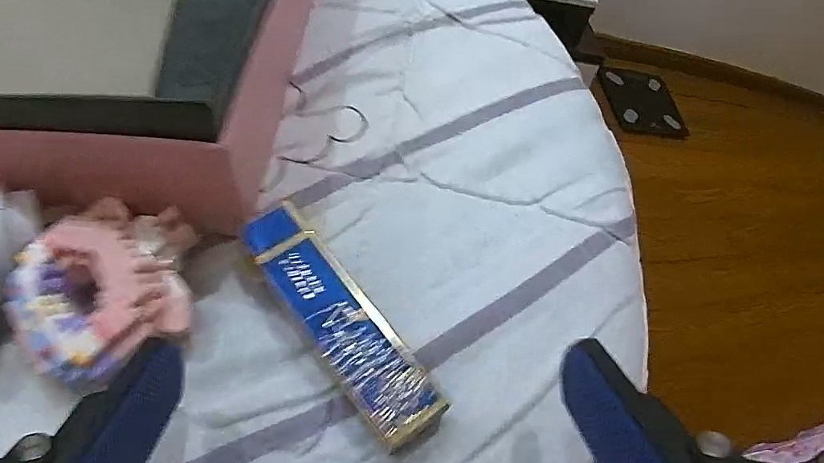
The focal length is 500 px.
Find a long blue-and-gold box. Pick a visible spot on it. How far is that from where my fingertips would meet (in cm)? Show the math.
Where the fingertips would meet: at (373, 345), depth: about 12.9 cm
Long blue-and-gold box: at (347, 322), depth: about 13.1 cm
Ahead = object depth - fingertip depth = 13.1 - 12.9 = 0.2 cm
Right of the fingertips: about -0.7 cm
Down from the fingertips: about -0.6 cm
Straight-line distance = sqrt(ahead^2 + right^2 + down^2) = sqrt(0.2^2 + (-0.7)^2 + (-0.6)^2) = 0.9 cm
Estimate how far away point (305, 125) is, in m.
0.186
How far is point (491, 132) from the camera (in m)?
0.189
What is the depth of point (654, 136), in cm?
122.2
